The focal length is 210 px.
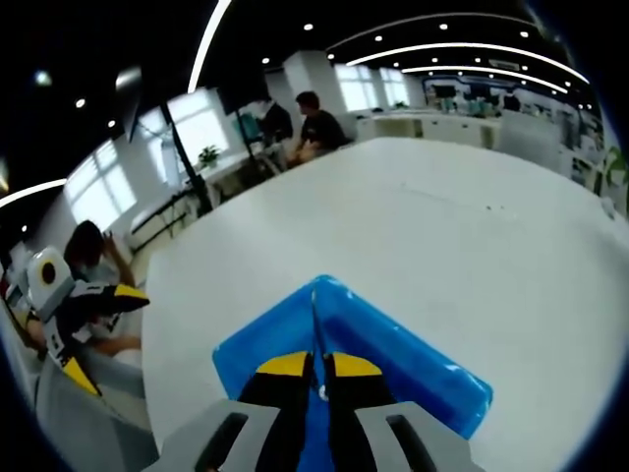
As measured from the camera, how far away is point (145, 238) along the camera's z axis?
296.6 cm

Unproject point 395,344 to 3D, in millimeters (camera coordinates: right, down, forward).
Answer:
(56, 66, 130)

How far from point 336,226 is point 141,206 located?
13.335 feet

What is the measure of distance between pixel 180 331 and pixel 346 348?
23.5 centimetres

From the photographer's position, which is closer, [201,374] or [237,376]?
[237,376]

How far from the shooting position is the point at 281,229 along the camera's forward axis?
392mm

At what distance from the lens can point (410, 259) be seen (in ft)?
0.810

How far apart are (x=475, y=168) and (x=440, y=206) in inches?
11.43

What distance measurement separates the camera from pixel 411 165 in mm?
521

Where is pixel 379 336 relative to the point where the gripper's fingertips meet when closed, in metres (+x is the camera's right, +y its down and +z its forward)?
(0.044, 0.003, 0.018)

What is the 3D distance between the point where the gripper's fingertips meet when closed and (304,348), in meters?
0.069

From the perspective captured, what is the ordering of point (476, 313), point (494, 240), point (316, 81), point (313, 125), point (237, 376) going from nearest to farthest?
1. point (237, 376)
2. point (476, 313)
3. point (494, 240)
4. point (313, 125)
5. point (316, 81)

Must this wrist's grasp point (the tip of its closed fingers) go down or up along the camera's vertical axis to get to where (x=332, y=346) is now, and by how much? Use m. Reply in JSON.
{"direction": "down", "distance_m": 0.026}

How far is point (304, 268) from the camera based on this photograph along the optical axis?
284mm

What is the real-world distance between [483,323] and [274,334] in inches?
7.97

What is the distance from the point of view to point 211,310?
261 millimetres

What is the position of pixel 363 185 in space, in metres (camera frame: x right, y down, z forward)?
(0.110, -0.157, 0.472)

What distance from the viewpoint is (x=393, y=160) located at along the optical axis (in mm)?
587

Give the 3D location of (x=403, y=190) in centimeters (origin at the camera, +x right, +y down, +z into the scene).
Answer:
(18.4, -13.0, 40.3)

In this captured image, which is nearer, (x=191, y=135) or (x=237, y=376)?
(x=237, y=376)

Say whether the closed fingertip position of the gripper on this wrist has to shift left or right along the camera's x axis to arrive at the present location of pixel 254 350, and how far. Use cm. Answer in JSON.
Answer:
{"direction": "left", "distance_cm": 5.9}

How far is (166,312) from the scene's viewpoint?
279 millimetres

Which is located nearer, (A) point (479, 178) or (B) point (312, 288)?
(B) point (312, 288)

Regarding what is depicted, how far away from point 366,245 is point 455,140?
95.77 inches

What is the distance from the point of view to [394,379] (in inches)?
5.33

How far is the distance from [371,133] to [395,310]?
2991 mm

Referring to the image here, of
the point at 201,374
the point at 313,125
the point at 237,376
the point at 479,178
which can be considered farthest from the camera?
the point at 313,125
